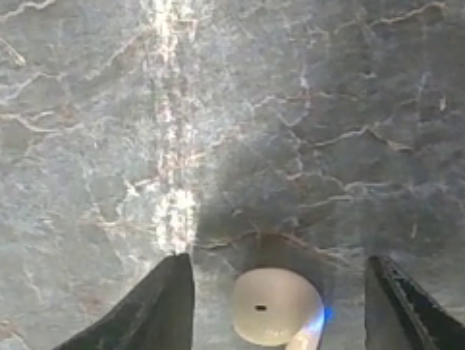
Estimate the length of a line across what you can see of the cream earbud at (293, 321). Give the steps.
Actual span ≈ 1.5 cm
Endpoints: (259, 344), (320, 304)
Apparent span = sqrt((320 - 259)^2 + (344 - 304)^2) = 73 px
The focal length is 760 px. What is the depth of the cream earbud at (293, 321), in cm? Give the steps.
Distance from the camera = focal length * actual span / apparent span = 760 * 1.5 / 73 = 15.6 cm
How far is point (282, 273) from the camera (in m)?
0.152
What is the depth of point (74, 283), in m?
0.165
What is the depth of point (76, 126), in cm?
15.3
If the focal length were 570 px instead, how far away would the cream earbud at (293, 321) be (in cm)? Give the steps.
Distance from the camera = focal length * actual span / apparent span = 570 * 1.5 / 73 = 11.7 cm
